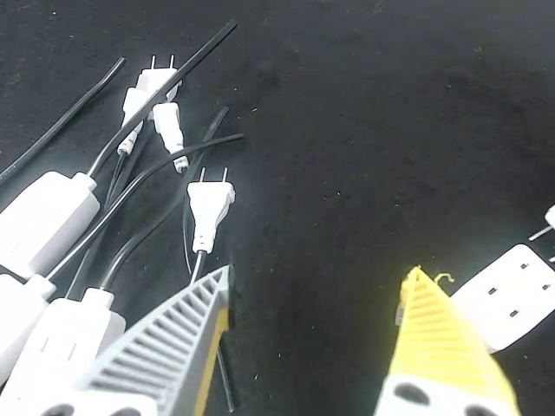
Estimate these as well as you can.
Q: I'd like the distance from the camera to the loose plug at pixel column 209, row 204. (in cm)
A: about 20.8 centimetres
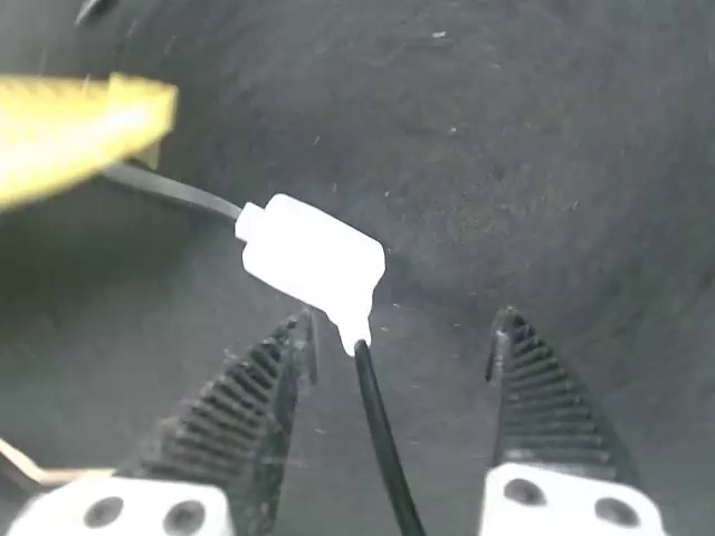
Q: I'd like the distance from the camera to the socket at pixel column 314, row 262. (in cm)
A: about 18.9 centimetres
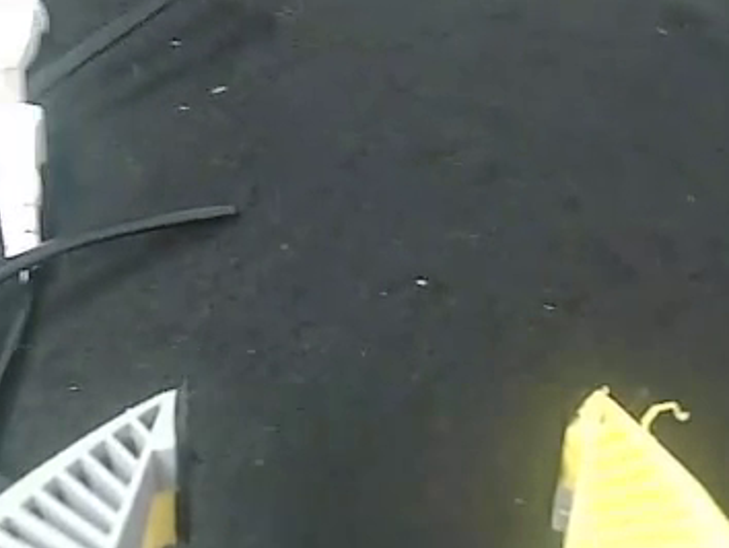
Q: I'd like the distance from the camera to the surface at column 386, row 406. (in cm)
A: about 21.2 centimetres
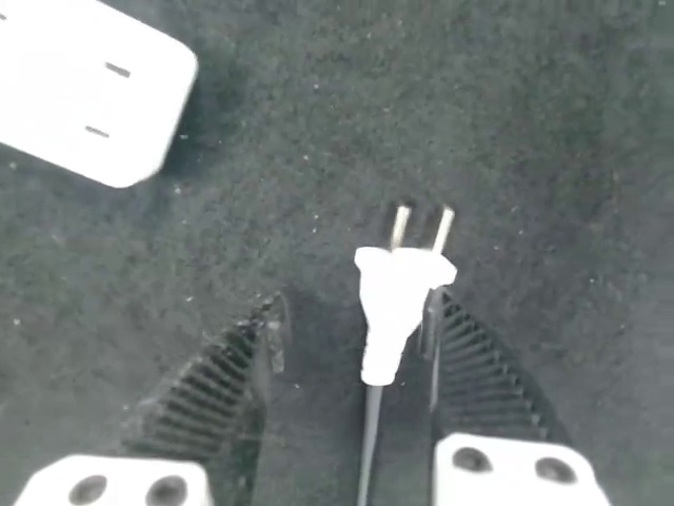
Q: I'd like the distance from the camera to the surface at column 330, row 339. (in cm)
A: about 13.4 centimetres
